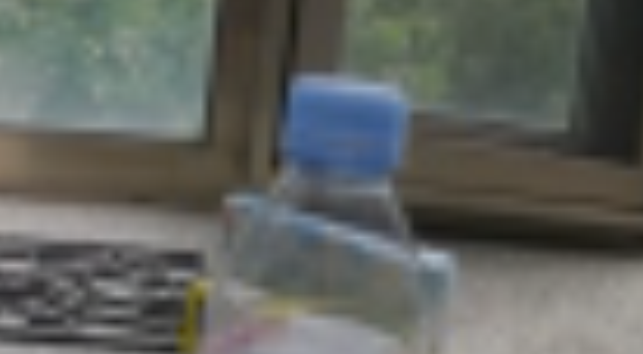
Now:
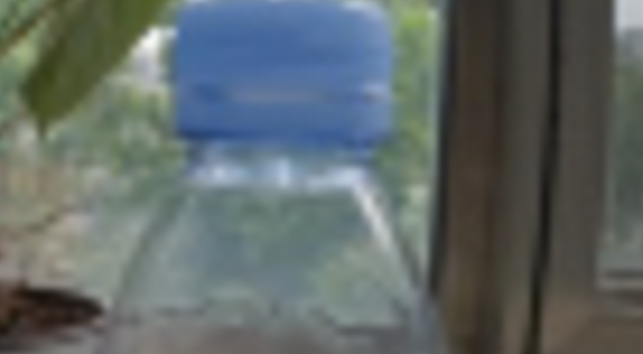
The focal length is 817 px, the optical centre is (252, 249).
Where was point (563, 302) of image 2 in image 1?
hidden
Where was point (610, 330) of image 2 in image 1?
hidden
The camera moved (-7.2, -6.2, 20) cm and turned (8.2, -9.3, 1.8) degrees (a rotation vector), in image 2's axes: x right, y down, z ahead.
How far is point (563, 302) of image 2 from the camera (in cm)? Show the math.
Same point in image 1: hidden, so can't triangulate
Depth by eye ≈ 68.9 cm
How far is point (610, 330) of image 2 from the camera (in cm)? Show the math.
Same point in image 1: hidden, so can't triangulate
Depth by eye ≈ 69.8 cm
